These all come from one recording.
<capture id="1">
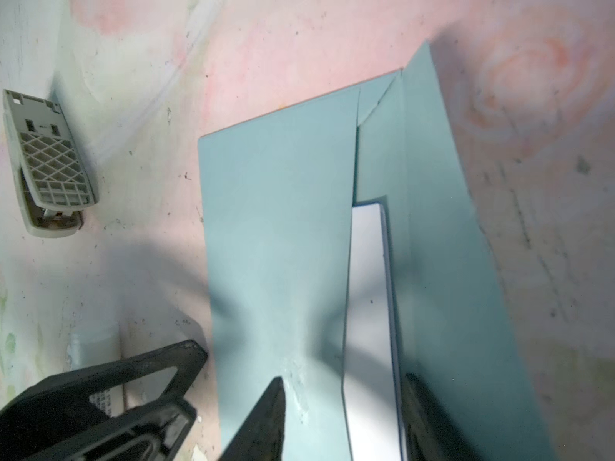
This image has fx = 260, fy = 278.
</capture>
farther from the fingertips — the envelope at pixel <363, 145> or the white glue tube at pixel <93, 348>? the white glue tube
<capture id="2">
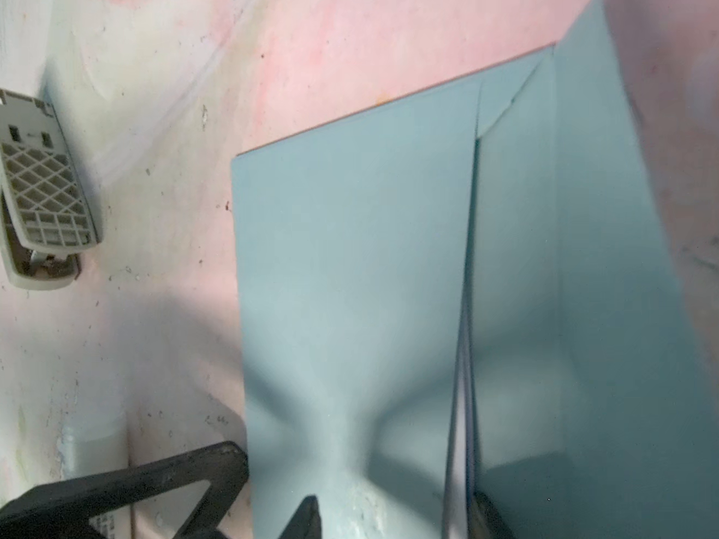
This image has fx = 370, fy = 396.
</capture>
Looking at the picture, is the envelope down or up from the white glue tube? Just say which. up
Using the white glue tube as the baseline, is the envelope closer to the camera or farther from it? closer
